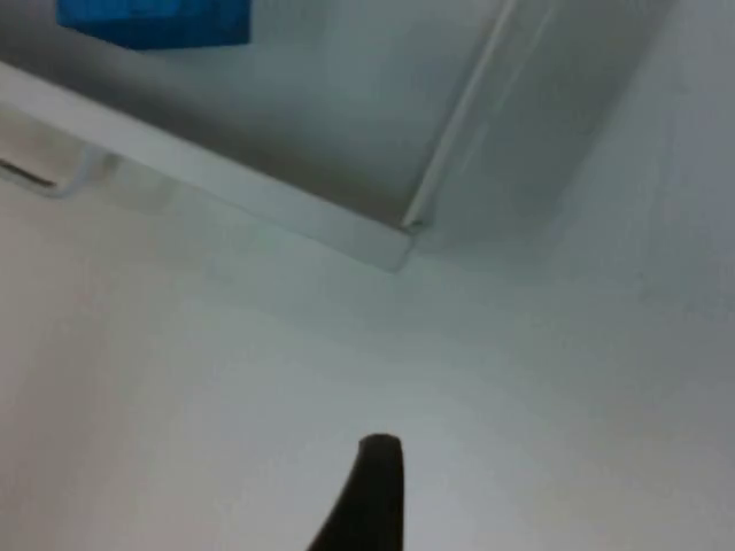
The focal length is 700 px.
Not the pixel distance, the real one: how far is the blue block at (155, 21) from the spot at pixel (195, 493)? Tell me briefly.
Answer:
Best guess: 7.0 in.
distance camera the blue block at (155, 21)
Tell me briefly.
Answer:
It's 9.0 in away.
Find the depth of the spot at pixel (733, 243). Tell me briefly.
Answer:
Roughly 10.2 in from the viewpoint.
